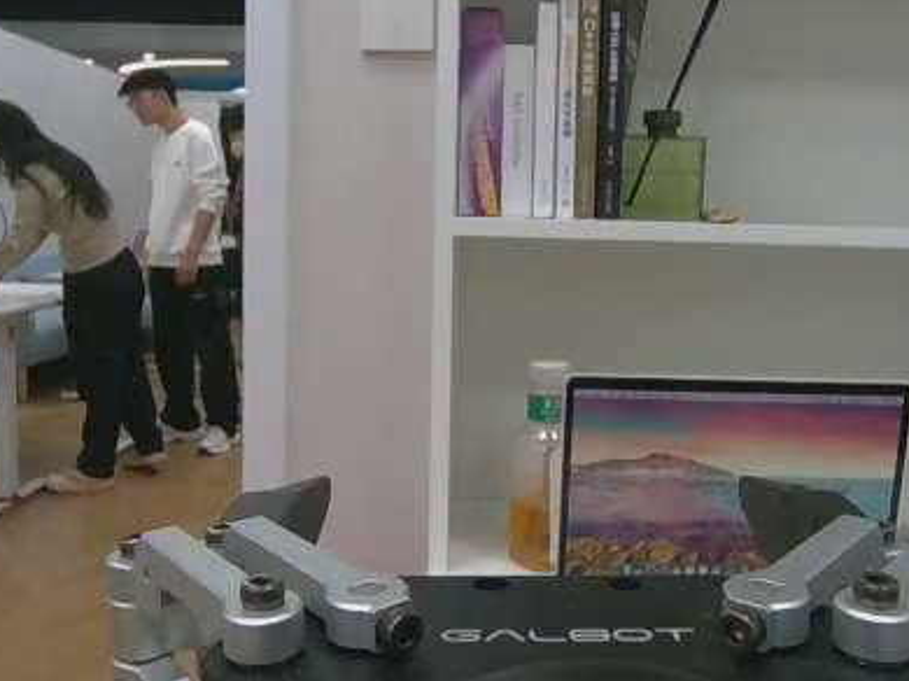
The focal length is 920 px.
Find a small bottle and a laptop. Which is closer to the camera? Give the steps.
Small bottle: at (537, 453), depth: about 88.8 cm
Laptop: at (698, 476), depth: about 79.6 cm
Depths: 79.6 < 88.8
Closer: laptop
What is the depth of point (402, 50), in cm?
108.4
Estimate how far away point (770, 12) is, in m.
1.07
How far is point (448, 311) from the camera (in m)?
0.86
